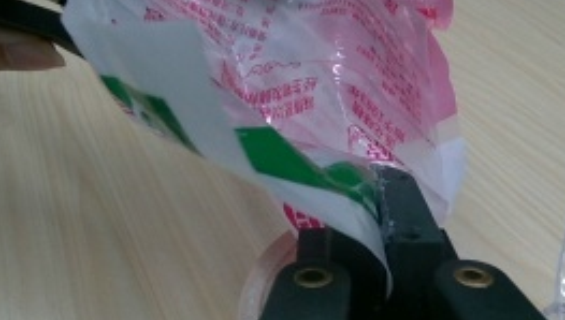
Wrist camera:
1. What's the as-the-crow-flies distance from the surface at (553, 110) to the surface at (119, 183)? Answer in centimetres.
31.6
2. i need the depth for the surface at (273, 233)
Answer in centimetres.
26.2
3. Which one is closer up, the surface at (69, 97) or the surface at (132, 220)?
surface at (132, 220)
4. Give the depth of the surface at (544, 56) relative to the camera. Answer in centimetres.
39.9
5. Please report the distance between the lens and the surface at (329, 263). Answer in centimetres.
7.7
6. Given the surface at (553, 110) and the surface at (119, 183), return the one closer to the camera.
surface at (119, 183)
